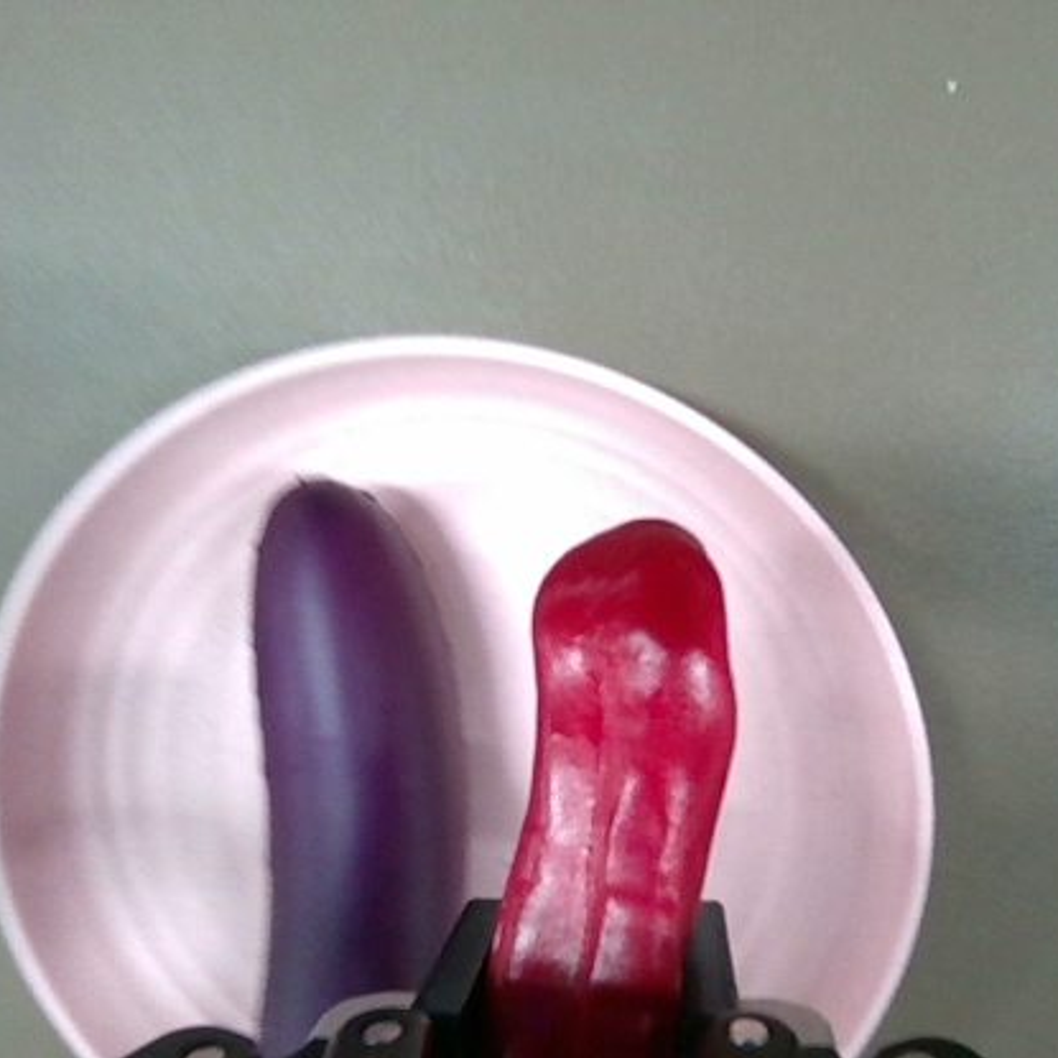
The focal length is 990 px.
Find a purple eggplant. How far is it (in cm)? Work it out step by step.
Position in the image: (350, 766)
Edge pixels: (263, 769), (449, 765)
Apparent span = sqrt((449 - 263)^2 + (769 - 765)^2) = 186 px
True span: about 3.5 cm
Distance = focal length * true span / apparent span = 990 * 3.5 / 186 = 18.6 cm
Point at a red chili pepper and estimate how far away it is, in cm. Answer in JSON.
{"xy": [620, 766], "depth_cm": 12.6}
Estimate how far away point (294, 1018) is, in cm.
18.5
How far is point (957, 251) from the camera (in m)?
0.208
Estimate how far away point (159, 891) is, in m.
0.228
